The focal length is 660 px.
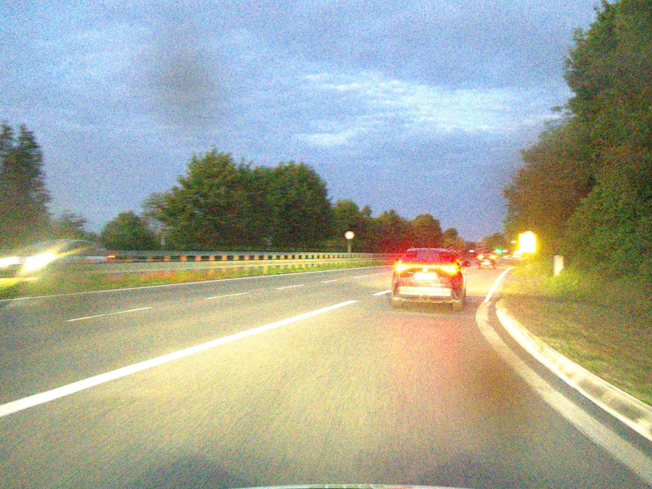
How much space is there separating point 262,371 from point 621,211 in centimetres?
1795

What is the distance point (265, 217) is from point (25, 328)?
66850 millimetres

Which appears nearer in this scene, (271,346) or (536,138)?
(271,346)

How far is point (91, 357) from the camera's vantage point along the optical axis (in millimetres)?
8409

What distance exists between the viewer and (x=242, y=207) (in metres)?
69.9

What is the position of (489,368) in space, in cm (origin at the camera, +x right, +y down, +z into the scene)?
(214, 155, 861)

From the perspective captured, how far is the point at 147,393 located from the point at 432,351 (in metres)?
4.71

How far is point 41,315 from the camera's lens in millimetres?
12723

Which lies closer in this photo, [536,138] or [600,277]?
[600,277]

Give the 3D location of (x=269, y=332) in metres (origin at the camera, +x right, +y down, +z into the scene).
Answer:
(-1.00, 1.47, 11.56)

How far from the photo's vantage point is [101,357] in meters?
8.41

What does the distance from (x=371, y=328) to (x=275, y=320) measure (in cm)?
206

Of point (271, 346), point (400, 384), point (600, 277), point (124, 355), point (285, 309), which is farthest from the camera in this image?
point (600, 277)

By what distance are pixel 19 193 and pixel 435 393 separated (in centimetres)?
5115

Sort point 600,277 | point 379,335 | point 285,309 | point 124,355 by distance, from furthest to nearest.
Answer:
1. point 600,277
2. point 285,309
3. point 379,335
4. point 124,355

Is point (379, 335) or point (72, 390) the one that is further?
point (379, 335)

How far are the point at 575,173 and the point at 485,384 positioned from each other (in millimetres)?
36365

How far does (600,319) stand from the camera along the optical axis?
1431cm

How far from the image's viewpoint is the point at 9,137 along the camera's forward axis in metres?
50.4

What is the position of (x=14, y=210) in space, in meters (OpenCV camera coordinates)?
(-23.62, -2.49, 49.84)

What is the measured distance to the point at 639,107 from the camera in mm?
18088

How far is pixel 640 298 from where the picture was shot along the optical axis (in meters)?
20.1

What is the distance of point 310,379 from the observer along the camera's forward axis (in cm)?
758
